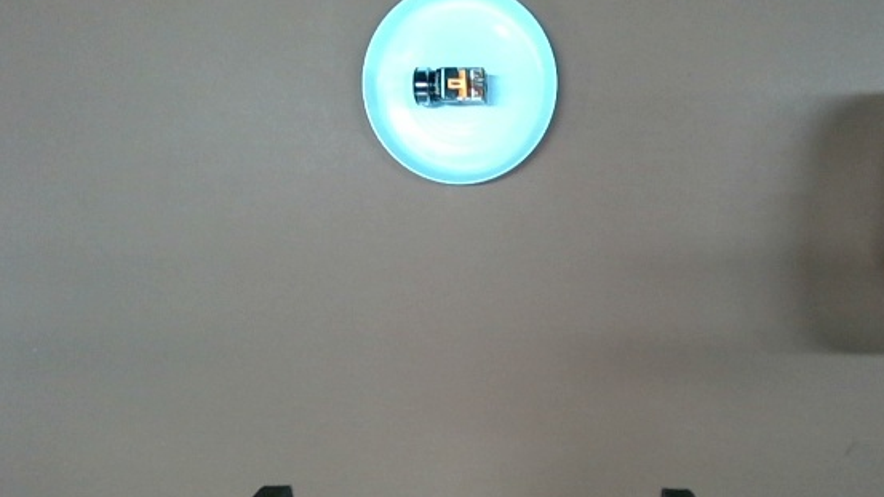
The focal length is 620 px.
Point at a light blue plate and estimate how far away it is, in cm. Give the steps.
Pixel: (453, 24)
Opposite edges: (363, 83), (557, 83)
Size in the image = 557 − 363 = 194 px
True size ≈ 18.5 cm
Distance = focal length × true size ÷ size in the image = 620 × 18.5 ÷ 194 = 59.1 cm
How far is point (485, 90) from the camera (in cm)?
59.5
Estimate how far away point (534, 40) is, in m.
0.582
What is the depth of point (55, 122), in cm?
62.5
